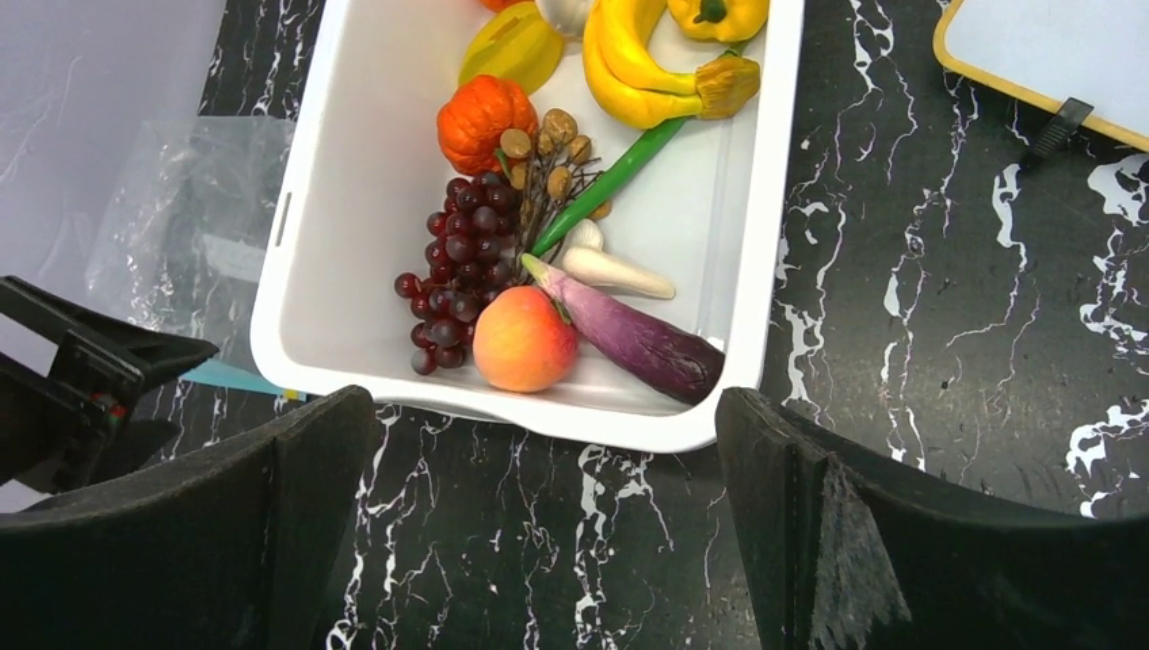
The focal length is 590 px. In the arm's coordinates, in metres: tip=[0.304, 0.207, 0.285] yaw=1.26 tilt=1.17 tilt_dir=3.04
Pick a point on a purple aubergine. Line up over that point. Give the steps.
Purple aubergine: pixel (664, 355)
Spot straight below the gripper: (672, 431)
Error right in the image ≈ -0.029 m
Error up in the image ≈ 0.055 m
Image right, in the arm's axes = (cos(yaw), sin(yaw)) = (cos(1.26), sin(1.26)) = (0.306, 0.952)
Image up, in the arm's axes = (-sin(yaw), cos(yaw)) = (-0.952, 0.306)
Move = error right · image right + error up · image up = -0.029 · (0.306, 0.952) + 0.055 · (-0.952, 0.306) = (-0.061, -0.011) m
Target = tip + move = (0.304, 0.207) + (-0.061, -0.011) = (0.243, 0.196) m
Distance to move = √((-0.061)² + (-0.011)²) = 0.062 m
Lined up to begin with (within 0.02 m)? 0.062 ≥ 0.02, so no
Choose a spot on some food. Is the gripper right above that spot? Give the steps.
Food: pixel (525, 335)
Spot straight below the gripper: (672, 431)
Error right in the image ≈ -0.113 m
Error up in the image ≈ 0.070 m
Image right, in the arm's axes = (cos(yaw), sin(yaw)) = (cos(1.26), sin(1.26)) = (0.306, 0.952)
Image up, in the arm's axes = (-sin(yaw), cos(yaw)) = (-0.952, 0.306)
Move = error right · image right + error up · image up = -0.113 · (0.306, 0.952) + 0.070 · (-0.952, 0.306) = (-0.101, -0.086) m
Target = tip + move = (0.304, 0.207) + (-0.101, -0.086) = (0.203, 0.121) m
Distance to move = √((-0.101)² + (-0.086)²) = 0.133 m
Lined up (within 0.02 m)? 0.133 ≥ 0.02, so no
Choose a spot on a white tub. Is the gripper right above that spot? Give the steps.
White tub: pixel (691, 224)
Spot straight below the gripper: (672, 431)
Error right in the image ≈ -0.016 m (as if seen from straight overhead; perspective puts the point's pixel right of the landing spot)
Error up in the image ≈ 0.158 m
Image right, in the arm's axes = (cos(yaw), sin(yaw)) = (cos(1.26), sin(1.26)) = (0.306, 0.952)
Image up, in the arm's axes = (-sin(yaw), cos(yaw)) = (-0.952, 0.306)
Move = error right · image right + error up · image up = -0.016 · (0.306, 0.952) + 0.158 · (-0.952, 0.306) = (-0.155, 0.033) m
Target = tip + move = (0.304, 0.207) + (-0.155, 0.033) = (0.149, 0.240) m
Distance to move = √((-0.155)² + 0.033²) = 0.158 m
Lined up (within 0.02 m)? 0.158 ≥ 0.02, so no
